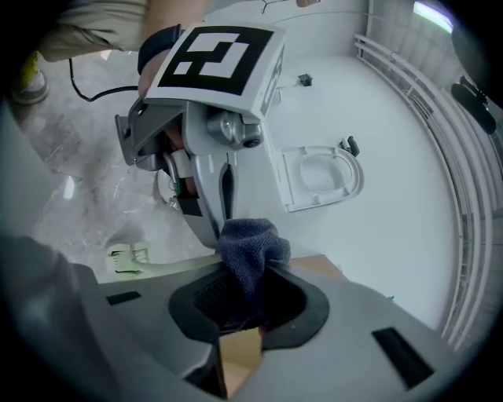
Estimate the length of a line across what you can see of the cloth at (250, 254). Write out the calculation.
Physical size ≈ 4.5 cm
Edges: (228, 268), (279, 238)
Size in pixels = √((279 − 228)² + (268 − 238)²) = 59 px
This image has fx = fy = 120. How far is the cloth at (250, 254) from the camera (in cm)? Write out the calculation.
Depth = focal length × physical size / size in pixels = 120 × 4.5 / 59 = 9.2 cm
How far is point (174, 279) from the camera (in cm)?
5.5
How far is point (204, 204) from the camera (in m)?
0.080
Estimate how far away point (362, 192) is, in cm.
72.2
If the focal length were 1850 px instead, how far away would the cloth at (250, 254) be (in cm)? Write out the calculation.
Depth = focal length × physical size / size in pixels = 1850 × 4.5 / 59 = 141.1 cm
